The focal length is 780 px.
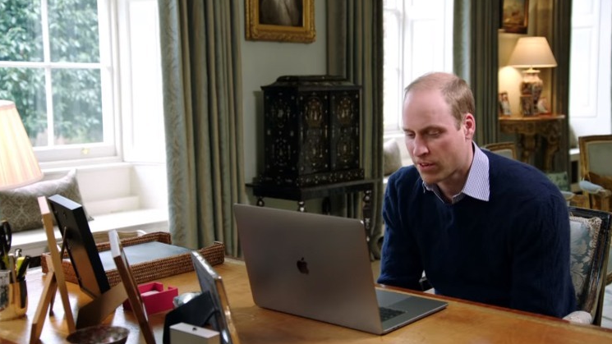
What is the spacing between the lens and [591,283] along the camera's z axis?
8.06ft

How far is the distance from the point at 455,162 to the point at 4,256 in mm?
1296

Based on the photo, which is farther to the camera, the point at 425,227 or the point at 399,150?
the point at 399,150

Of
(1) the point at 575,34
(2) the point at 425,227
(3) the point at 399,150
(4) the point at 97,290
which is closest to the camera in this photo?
(4) the point at 97,290

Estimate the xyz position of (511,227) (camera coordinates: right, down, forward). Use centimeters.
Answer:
(59, 16, 221)

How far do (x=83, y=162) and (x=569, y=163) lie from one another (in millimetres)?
4888

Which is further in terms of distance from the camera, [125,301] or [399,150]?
[399,150]

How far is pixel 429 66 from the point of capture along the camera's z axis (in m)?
6.77

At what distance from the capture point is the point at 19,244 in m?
3.78

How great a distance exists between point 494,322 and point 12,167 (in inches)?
62.1

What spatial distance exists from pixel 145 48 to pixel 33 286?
2.58 meters

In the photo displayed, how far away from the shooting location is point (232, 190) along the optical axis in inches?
179

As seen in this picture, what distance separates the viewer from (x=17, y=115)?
2539 mm

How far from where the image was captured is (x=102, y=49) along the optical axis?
480 cm

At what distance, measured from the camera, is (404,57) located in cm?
670

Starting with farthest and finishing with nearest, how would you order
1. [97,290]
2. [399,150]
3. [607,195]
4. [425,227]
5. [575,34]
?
[575,34]
[399,150]
[607,195]
[425,227]
[97,290]

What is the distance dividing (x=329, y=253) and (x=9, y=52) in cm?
323

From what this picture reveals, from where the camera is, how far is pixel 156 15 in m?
4.70

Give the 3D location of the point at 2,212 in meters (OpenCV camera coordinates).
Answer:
(-1.57, 0.21, 4.03)

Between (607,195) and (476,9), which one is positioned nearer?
(607,195)

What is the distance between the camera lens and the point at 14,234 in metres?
4.01

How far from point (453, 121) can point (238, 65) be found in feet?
8.23

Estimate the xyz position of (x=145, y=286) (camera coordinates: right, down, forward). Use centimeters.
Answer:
(-46, 33, 221)
